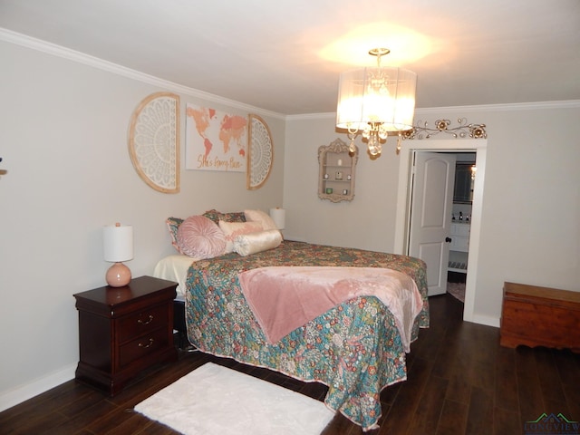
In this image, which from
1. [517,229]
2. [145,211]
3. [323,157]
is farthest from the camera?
[323,157]

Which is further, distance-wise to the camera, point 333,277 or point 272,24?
point 333,277

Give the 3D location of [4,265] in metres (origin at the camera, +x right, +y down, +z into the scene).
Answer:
(-1.87, 0.32, 2.43)

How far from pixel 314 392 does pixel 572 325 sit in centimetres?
253

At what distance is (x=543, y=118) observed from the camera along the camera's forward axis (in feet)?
12.7

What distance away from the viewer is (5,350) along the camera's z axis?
2.48m

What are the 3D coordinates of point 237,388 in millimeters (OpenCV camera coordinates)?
(-387, 1269, 2760)

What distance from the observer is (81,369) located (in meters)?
2.79

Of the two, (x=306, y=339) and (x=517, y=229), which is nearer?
(x=306, y=339)

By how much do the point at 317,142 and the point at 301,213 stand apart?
1013mm

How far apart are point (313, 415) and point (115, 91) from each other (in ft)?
9.49

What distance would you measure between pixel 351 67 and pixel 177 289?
2.35 m

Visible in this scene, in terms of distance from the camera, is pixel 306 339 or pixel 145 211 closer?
pixel 306 339

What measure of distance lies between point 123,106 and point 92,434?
2.42m

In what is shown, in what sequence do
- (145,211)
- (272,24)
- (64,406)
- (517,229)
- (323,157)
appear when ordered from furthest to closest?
1. (323,157)
2. (517,229)
3. (145,211)
4. (64,406)
5. (272,24)

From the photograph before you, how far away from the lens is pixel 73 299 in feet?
9.36

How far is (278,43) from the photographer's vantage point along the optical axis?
2375mm

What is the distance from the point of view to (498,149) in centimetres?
408

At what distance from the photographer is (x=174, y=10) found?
1.96 metres

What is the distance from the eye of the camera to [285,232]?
18.0ft

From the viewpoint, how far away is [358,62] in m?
2.73

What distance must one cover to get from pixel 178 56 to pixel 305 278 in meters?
1.89

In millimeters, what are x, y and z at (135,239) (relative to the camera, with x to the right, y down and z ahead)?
(-1378, 198, 3312)
